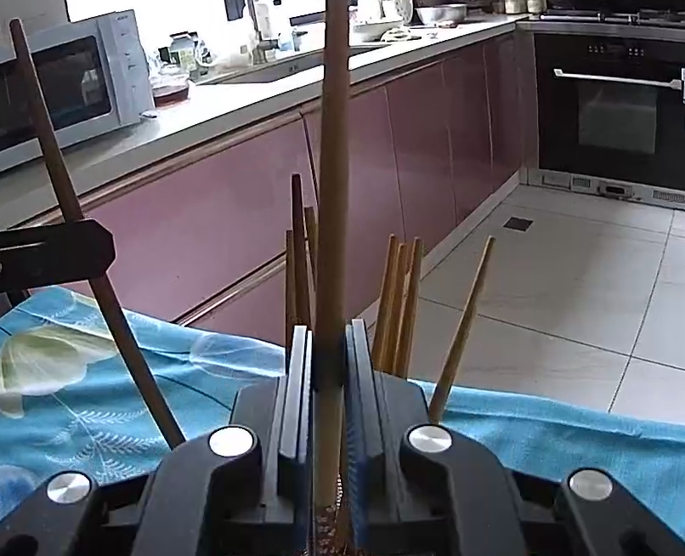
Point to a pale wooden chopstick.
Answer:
(334,169)

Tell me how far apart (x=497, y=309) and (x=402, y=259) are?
1.507m

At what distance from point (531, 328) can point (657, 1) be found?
166.3 cm

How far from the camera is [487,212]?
2171 mm

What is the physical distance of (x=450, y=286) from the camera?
1790mm

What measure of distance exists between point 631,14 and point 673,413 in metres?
1.668

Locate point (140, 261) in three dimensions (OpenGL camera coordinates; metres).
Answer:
(-0.379, 0.025, -0.934)

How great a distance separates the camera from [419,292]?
1779 millimetres

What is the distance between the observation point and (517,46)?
6.729 feet

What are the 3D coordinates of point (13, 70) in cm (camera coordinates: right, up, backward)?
(-63.2, 37.9, -79.5)

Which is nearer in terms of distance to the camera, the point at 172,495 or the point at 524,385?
the point at 172,495

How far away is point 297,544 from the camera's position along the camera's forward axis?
72mm

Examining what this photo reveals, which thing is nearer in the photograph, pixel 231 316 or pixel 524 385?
pixel 231 316

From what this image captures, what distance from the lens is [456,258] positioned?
193.2 centimetres

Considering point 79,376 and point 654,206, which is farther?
point 654,206

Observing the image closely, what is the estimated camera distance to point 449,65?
1647 mm

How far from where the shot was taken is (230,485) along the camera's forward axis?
0.076m
